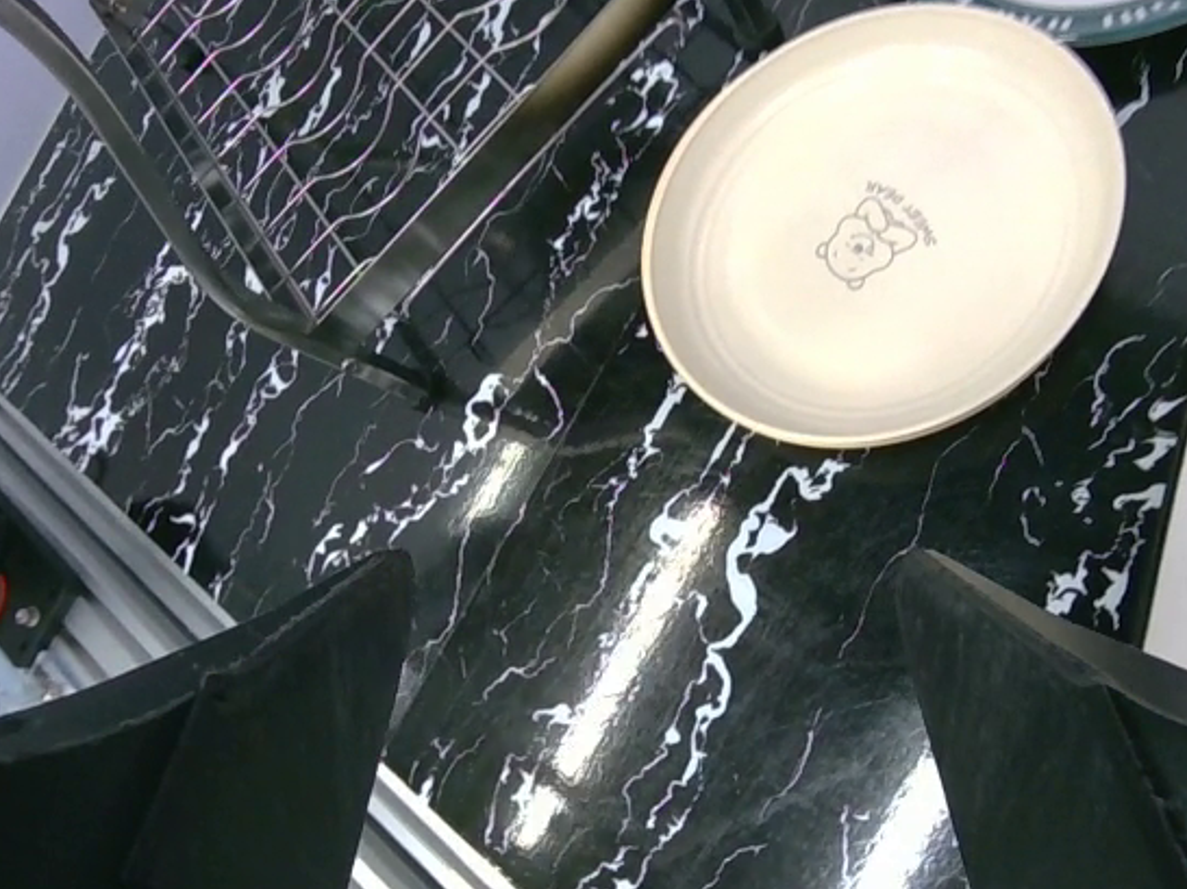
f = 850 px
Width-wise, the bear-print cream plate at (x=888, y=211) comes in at 20 centimetres.
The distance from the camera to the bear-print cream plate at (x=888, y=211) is 37 centimetres.
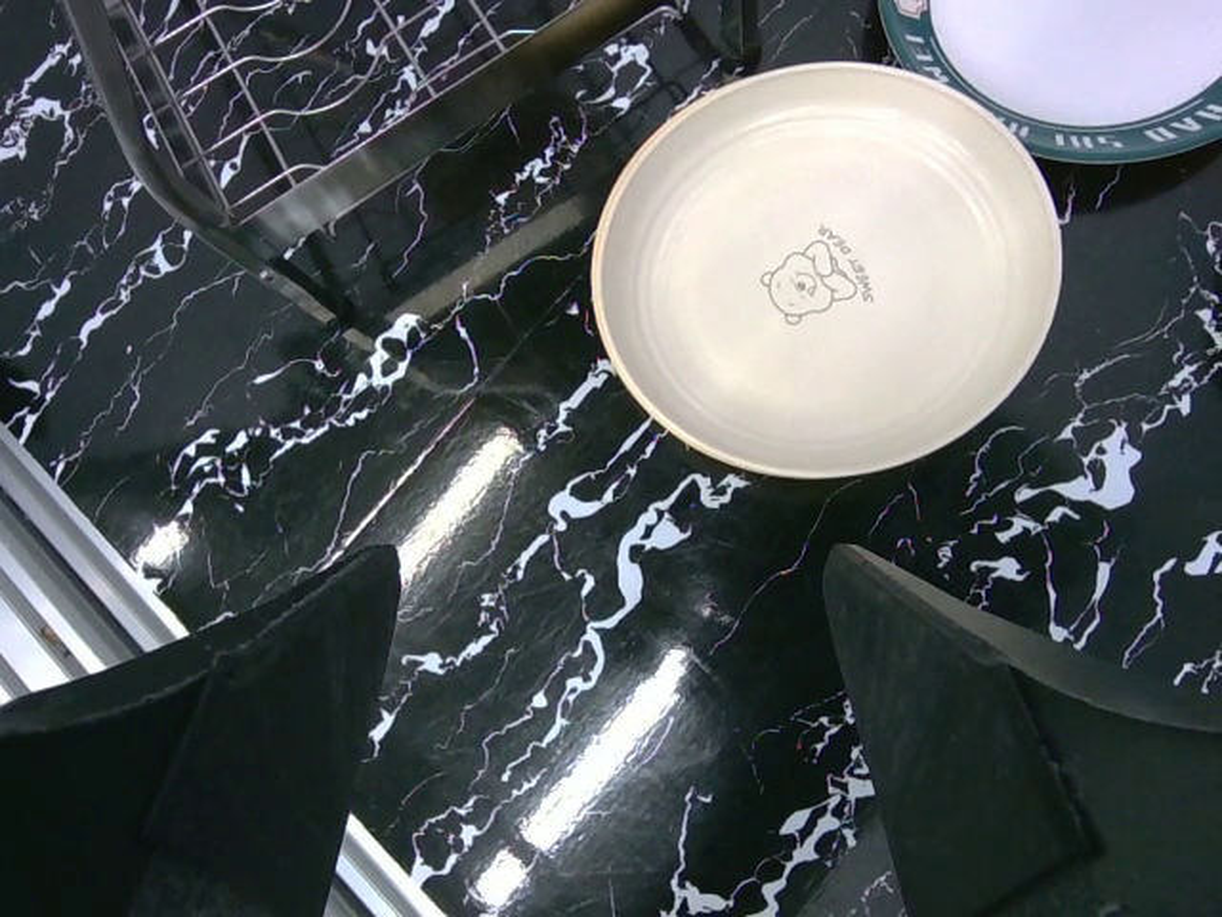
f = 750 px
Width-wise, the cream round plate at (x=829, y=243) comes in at 20 centimetres.
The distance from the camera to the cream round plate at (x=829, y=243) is 36 centimetres.
